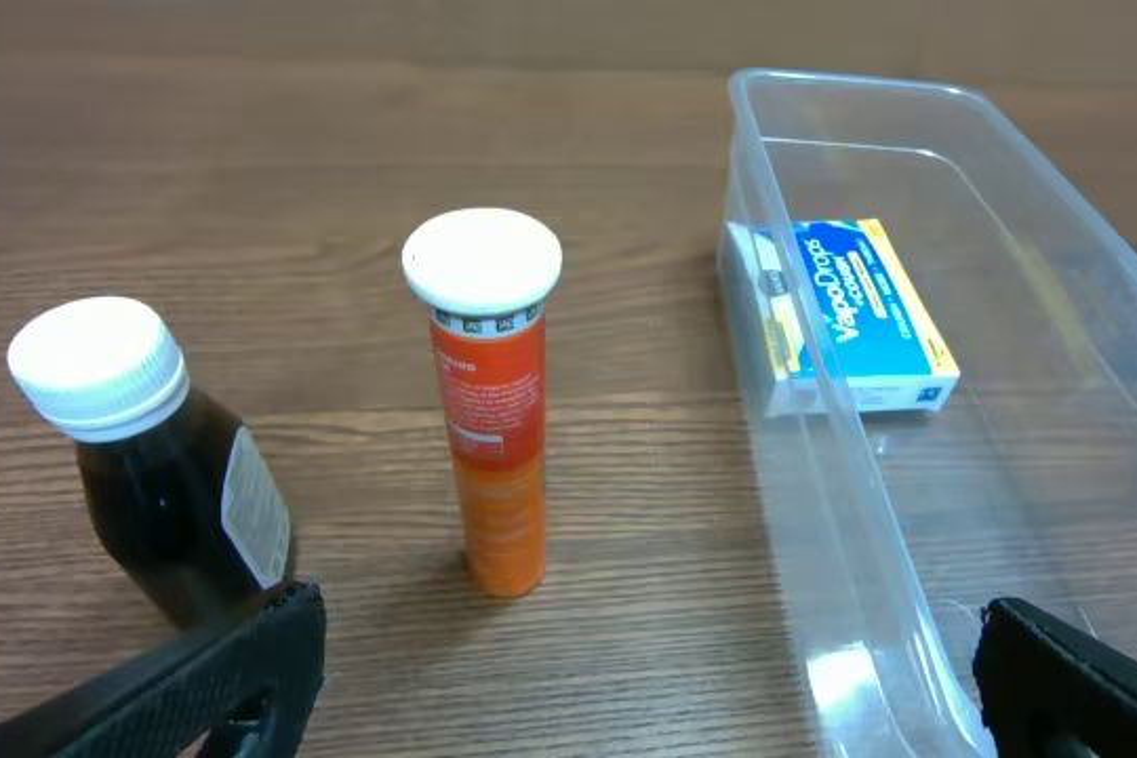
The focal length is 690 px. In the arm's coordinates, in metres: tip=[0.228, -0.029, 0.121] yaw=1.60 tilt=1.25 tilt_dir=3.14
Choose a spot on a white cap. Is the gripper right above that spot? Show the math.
White cap: pixel (91, 356)
Spot straight below the gripper: below the image
Offset right in the image ≈ -0.120 m
Offset up in the image ≈ 0.065 m
Image right, in the arm's axes = (cos(yaw), sin(yaw)) = (cos(1.60), sin(1.60)) = (-0.029, 1.000)
Image up, in the arm's axes = (-sin(yaw), cos(yaw)) = (-1.000, -0.029)
Move = offset right × image right + offset up × image up = -0.120 × (-0.029, 1.000) + 0.065 × (-1.000, -0.029) = (-0.062, -0.122) m
New position = tip + move = (0.228, -0.029) + (-0.062, -0.122) = (0.166, -0.151) m
Distance to move = √((-0.062)² + (-0.122)²) = 0.137 m
Lined up (within 0.02 m)? 0.137 ≥ 0.02, so no
